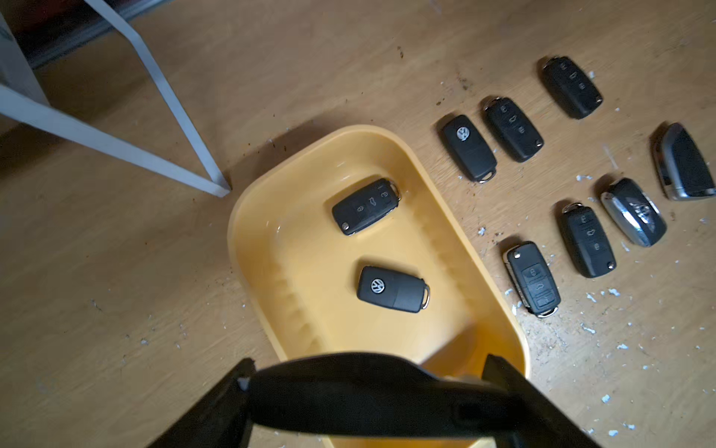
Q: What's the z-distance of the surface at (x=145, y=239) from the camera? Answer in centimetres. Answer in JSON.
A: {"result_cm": 26.0}
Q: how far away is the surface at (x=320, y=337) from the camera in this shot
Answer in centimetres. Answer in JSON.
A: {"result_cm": 24.5}
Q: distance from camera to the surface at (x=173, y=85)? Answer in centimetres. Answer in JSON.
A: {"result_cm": 27.8}
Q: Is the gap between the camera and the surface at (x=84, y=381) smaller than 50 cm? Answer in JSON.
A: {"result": true}
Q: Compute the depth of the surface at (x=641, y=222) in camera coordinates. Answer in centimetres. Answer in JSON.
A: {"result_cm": 24.9}
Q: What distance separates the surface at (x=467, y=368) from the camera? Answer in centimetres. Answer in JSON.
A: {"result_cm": 24.0}
